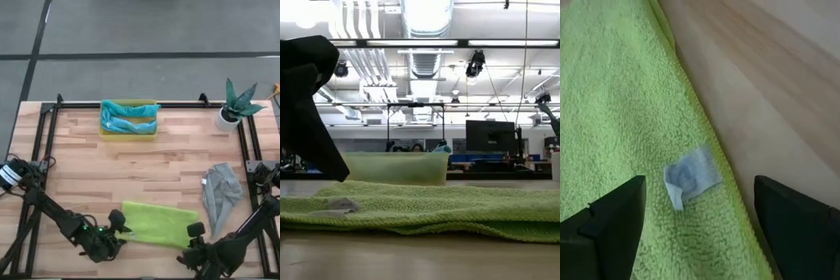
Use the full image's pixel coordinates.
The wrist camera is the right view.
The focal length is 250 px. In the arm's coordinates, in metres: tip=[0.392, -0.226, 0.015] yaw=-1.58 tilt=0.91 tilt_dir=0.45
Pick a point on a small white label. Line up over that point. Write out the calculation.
Small white label: at (690, 174)
Spot straight below the gripper: (707, 189)
Offset right in the image ≈ -0.008 m
Offset up in the image ≈ 0.008 m
Image right, in the arm's axes = (cos(yaw), sin(yaw)) = (cos(-1.58), sin(-1.58)) = (-0.009, -1.000)
Image up, in the arm's axes = (-sin(yaw), cos(yaw)) = (1.000, -0.009)
Move = offset right × image right + offset up × image up = -0.008 × (-0.009, -1.000) + 0.008 × (1.000, -0.009) = (0.008, 0.008) m
New position = tip + move = (0.392, -0.226) + (0.008, 0.008) = (0.400, -0.218) m
Distance to move = √(0.008² + 0.008²) = 0.011 m
Lined up before moving (within 0.02 m)? 0.011 < 0.02, so yes
